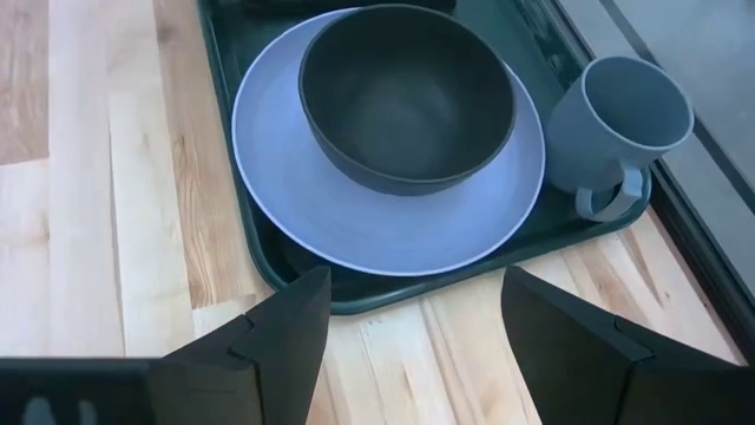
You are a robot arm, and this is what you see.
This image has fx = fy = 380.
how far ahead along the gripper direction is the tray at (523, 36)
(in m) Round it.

The approach depth from the fingertips to the tray at (523, 36) is about 0.37 metres.

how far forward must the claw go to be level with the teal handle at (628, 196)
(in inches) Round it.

The axial distance from the jaws to the teal handle at (628, 196) is 6 inches.

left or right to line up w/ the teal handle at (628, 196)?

From the hand's current position, the teal handle at (628, 196) is to the right.

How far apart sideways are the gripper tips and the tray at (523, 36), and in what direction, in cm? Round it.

The lateral offset of the tray at (523, 36) from the gripper fingertips is 15 centimetres to the right.

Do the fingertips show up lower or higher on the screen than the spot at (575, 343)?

The fingertips are higher in the shot.

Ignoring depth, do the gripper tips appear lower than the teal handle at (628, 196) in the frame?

Yes.

